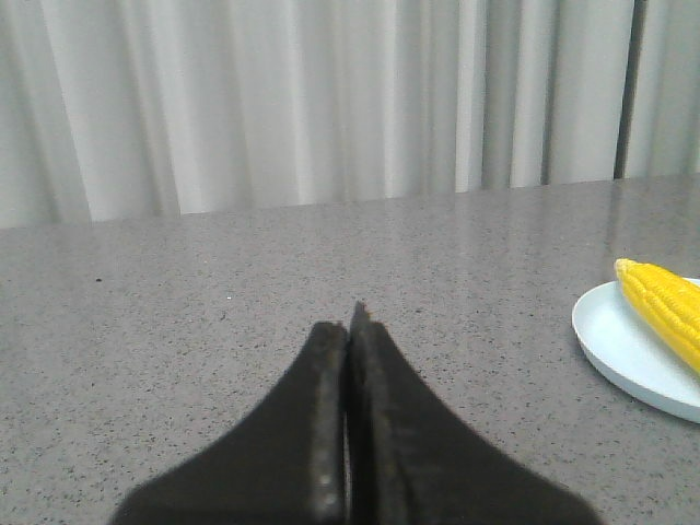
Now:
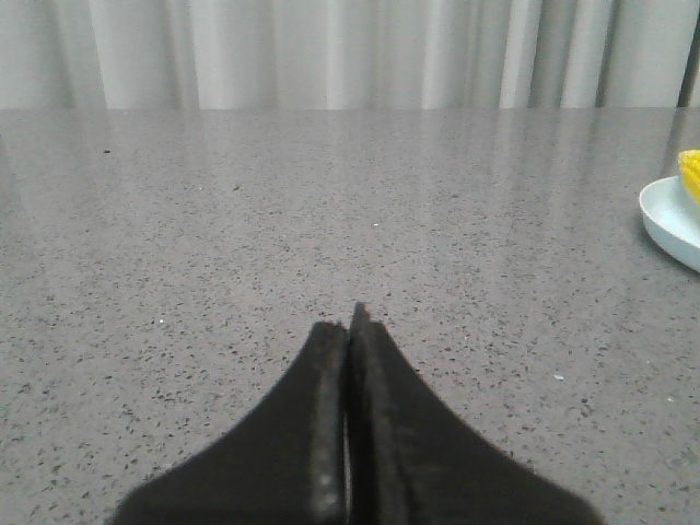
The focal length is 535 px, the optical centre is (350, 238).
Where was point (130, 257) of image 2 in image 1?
[137, 412]
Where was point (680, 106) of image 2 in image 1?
[617, 178]
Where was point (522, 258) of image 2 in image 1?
[478, 380]
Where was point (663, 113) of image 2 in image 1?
[601, 186]
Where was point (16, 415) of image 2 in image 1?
out of view
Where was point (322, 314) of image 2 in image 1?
hidden
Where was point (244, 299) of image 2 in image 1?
hidden
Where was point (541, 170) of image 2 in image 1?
[494, 269]
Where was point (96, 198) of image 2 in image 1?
[98, 341]
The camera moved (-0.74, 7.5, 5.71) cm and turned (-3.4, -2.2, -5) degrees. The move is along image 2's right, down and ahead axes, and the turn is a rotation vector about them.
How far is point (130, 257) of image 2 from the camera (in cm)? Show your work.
Match in image 1: (137, 412)
Lens distortion: small
Corrected for the turn = (137, 412) rotated by (3.4, 2.2, 5) degrees = (151, 358)
Shift in y = 358 - 257 = 101 px
Pixels from centre = 358 - 238 = 120 px
Depth = (focal length · move down - pixels from centre · move ahead) / shift = (535 · 7.5 - 120 · 5.71) / 101 = (4012.5 - 685.2) / 101 = 3327.3 / 101 = 32.9 cm
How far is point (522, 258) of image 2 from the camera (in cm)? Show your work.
Match in image 1: (478, 380)
Lens distortion: small
Corrected for the turn = (478, 380) rotated by (3.4, 2.2, 5) degrees = (486, 359)
Shift in y = 359 - 258 = 101 px
Pixels from centre = 359 - 238 = 121 px
Depth = (focal length · move down - pixels from centre · move ahead) / shift = (535 · 7.5 - 121 · 5.71) / 101 = (4012.5 - 690.91) / 101 = 3321.59 / 101 = 32.9 cm
